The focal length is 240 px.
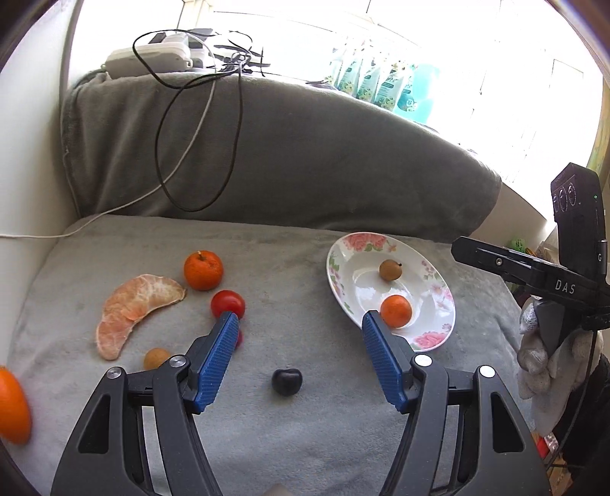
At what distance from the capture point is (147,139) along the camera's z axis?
8.60 inches

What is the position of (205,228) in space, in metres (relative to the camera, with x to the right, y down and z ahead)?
(-0.124, -0.034, 0.288)

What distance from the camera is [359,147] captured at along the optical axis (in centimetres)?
29.3

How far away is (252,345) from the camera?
7.67 inches

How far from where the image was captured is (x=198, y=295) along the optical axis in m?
0.218

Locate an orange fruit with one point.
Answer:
(13, 405)

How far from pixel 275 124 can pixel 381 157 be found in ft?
0.521

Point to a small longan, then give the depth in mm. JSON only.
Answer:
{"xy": [156, 358], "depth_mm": 143}

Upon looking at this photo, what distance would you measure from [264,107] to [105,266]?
0.261 metres

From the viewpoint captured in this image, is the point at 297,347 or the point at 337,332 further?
the point at 337,332

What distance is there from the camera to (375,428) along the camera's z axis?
0.153 m

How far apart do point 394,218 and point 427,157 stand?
125 millimetres

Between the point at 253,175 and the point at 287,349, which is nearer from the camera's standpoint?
the point at 287,349

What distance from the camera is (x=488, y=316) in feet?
0.962

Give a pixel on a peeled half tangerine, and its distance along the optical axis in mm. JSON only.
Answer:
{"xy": [134, 309], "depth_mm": 168}

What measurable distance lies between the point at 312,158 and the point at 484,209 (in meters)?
0.425

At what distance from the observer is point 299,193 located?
0.327 m

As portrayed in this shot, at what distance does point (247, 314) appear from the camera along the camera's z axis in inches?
8.58

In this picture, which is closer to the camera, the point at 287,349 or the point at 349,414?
the point at 349,414

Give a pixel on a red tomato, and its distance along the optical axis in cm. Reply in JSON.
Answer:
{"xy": [228, 304], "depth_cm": 19.5}

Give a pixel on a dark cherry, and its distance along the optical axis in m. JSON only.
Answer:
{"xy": [287, 382], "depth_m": 0.163}

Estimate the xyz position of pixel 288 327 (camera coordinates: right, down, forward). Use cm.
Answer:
(-1.2, 7.0, 21.8)

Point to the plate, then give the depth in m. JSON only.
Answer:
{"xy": [362, 290], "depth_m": 0.272}
